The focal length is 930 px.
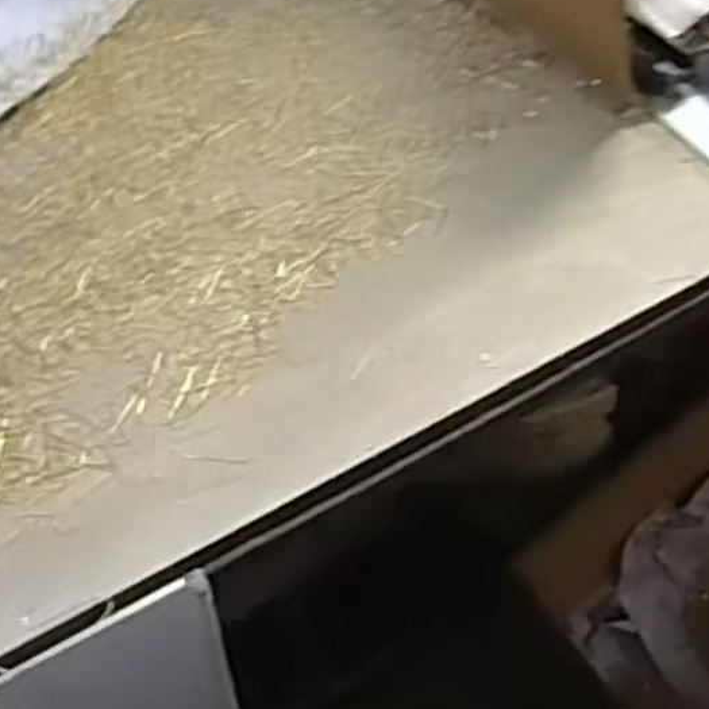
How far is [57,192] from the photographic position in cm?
71.3

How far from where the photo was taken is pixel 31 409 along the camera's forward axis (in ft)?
1.94

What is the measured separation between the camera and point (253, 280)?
633mm

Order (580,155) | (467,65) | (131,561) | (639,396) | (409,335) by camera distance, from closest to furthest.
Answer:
(131,561) → (409,335) → (580,155) → (467,65) → (639,396)

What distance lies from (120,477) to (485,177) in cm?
31.9

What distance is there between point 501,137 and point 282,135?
0.17 m

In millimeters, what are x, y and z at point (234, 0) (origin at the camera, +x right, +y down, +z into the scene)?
(-110, -330, 856)

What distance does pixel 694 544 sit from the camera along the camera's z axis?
42.63 inches

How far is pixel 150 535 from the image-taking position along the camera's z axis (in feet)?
1.73

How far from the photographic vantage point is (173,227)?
673 mm

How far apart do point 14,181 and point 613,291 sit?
45.1cm

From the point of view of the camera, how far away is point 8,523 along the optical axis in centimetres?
54.4

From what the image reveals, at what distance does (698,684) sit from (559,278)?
25.82 inches

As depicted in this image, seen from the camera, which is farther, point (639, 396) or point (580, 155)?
point (639, 396)

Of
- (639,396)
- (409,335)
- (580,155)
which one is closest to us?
(409,335)

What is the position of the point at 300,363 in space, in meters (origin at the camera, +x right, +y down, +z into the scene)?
(-0.031, 0.003, 0.586)

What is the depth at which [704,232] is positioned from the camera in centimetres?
60.9

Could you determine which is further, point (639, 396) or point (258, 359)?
point (639, 396)

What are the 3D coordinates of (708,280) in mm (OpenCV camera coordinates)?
(232, -49, 583)

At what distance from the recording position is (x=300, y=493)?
1.747 ft

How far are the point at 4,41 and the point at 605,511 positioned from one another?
0.73 metres

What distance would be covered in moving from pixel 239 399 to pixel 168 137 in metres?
0.27

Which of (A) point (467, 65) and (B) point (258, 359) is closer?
(B) point (258, 359)
